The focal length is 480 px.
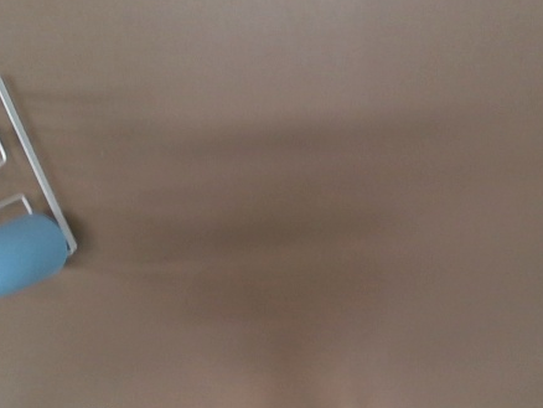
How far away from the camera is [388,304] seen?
627 millimetres

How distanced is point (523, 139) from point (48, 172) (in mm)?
565

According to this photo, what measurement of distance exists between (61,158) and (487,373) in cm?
63.2

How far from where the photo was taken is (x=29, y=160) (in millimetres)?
588

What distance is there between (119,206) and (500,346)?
0.539m

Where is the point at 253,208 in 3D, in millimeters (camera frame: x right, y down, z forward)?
(-22, 7, 598)

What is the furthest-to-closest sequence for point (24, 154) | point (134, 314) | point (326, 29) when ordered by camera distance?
1. point (134, 314)
2. point (24, 154)
3. point (326, 29)

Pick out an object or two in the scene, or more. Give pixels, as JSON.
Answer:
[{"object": "cup", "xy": [6, 257]}]

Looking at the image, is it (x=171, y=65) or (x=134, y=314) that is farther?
(x=134, y=314)

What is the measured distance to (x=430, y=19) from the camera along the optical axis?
517 mm

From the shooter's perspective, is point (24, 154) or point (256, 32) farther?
point (24, 154)

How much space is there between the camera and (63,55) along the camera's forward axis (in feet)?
1.804

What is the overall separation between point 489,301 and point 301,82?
1.223 ft

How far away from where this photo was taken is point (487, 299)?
2.020 feet

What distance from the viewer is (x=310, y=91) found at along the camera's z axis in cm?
54.9

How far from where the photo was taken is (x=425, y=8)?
0.514 m

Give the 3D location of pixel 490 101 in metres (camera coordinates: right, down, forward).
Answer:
(0.246, -0.115, 0.539)

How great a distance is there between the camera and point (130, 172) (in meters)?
0.591
